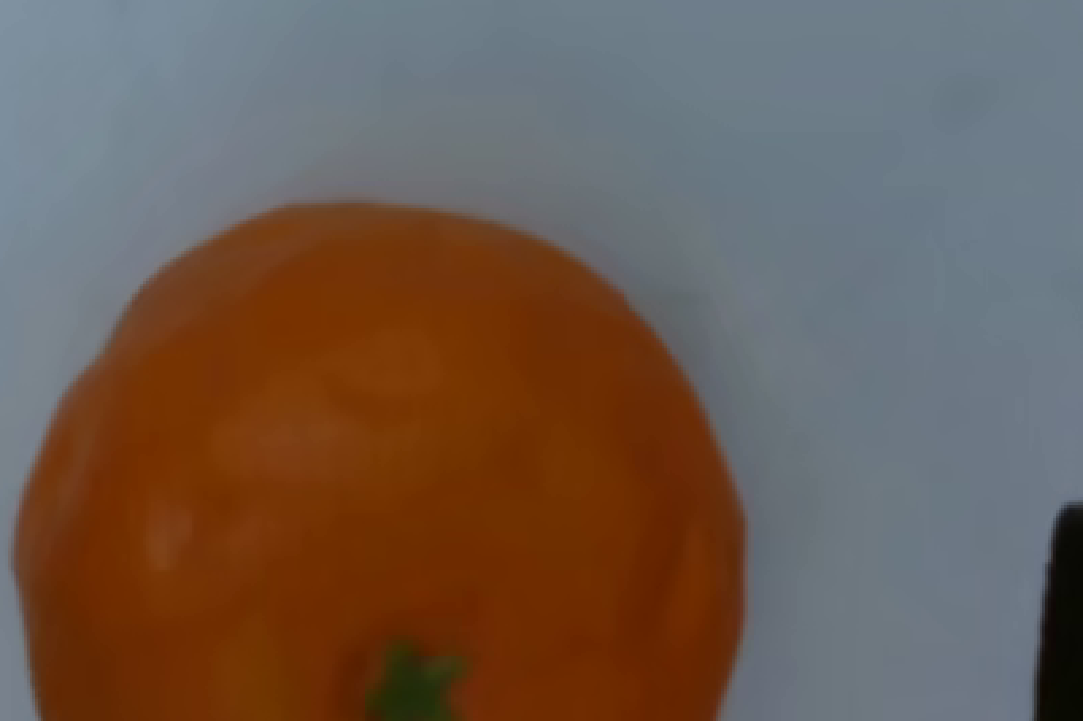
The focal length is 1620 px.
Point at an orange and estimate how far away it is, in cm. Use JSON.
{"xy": [379, 503], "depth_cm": 13.6}
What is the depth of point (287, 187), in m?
0.196
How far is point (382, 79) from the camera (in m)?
0.193
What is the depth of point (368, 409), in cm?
13.7
